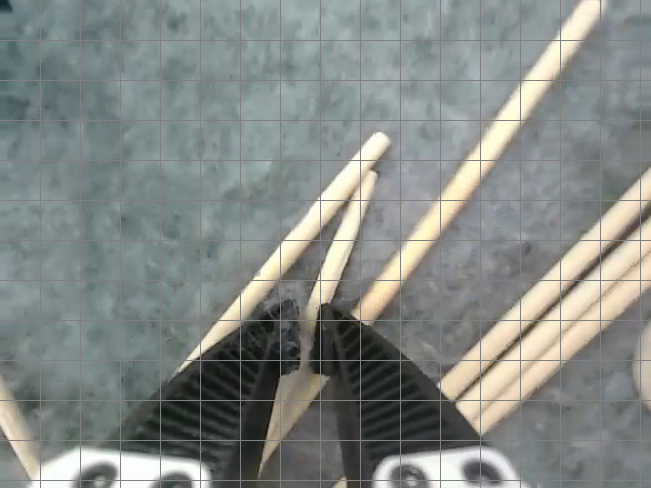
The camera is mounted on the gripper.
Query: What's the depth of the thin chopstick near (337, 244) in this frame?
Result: about 0.139 meters
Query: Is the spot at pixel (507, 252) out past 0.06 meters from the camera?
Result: yes
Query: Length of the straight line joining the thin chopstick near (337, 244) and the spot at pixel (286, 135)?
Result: about 0.037 meters
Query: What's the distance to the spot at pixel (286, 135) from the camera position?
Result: about 0.142 meters
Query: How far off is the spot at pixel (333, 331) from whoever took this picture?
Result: about 0.118 meters
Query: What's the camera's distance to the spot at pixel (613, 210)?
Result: about 0.134 meters
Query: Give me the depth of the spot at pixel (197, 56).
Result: about 0.144 meters
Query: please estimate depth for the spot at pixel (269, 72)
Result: about 0.142 meters
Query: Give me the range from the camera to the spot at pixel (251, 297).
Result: about 0.140 meters
